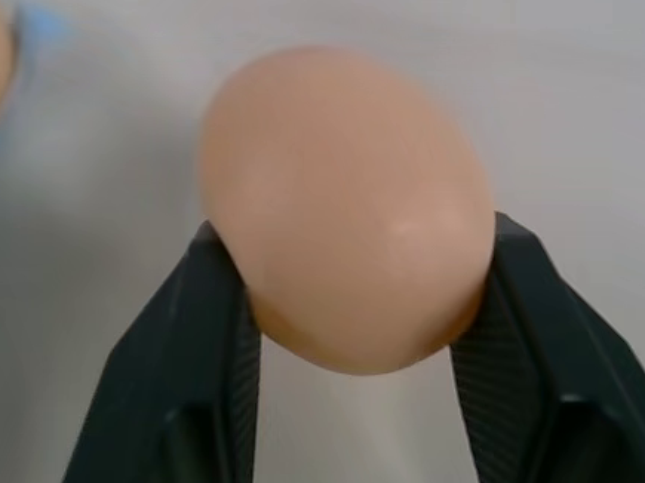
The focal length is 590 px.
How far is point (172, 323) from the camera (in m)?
0.064
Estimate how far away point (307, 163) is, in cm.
7.0
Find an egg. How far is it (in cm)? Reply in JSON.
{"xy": [346, 196], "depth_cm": 6.7}
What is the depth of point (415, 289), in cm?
6.7
